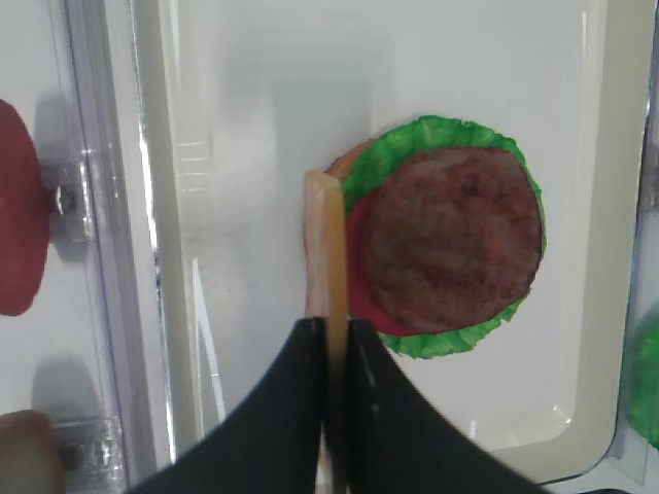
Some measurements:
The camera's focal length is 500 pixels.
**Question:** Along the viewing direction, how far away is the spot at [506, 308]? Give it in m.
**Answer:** approx. 0.245 m

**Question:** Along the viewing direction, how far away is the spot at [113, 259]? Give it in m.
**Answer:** approx. 0.241 m

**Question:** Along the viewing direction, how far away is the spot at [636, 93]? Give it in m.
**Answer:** approx. 0.269 m

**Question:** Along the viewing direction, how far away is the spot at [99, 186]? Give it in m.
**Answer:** approx. 0.234 m

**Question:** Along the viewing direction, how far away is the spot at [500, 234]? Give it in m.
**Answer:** approx. 0.234 m

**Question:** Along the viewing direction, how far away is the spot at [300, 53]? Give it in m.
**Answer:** approx. 0.245 m

